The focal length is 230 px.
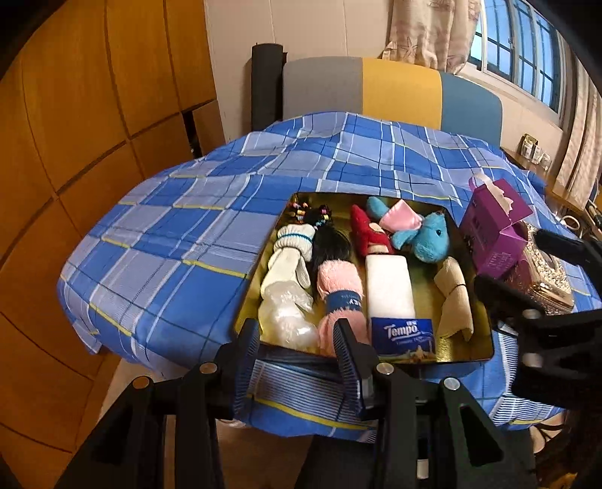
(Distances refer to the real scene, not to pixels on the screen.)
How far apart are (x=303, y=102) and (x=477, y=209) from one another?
970mm

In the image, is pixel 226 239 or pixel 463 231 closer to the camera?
pixel 463 231

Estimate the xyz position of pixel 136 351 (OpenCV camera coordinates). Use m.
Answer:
(-0.244, 0.135, 0.274)

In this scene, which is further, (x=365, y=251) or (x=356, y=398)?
(x=365, y=251)

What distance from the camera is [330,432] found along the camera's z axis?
197 mm

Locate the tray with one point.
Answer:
(467, 357)

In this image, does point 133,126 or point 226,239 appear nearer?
point 226,239

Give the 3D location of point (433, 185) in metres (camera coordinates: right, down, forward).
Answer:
(0.338, -0.190, 0.472)

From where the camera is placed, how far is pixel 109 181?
0.605 metres

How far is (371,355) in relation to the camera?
8.8 cm

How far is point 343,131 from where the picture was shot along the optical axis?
65.8 cm

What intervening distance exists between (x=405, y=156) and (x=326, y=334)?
637mm

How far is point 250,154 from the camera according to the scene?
2.284 ft

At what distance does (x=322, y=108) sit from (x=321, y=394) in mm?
1091

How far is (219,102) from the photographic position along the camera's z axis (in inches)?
46.19

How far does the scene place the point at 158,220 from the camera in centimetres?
46.9

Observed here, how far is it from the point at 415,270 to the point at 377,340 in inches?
5.70

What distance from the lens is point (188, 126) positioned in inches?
38.70
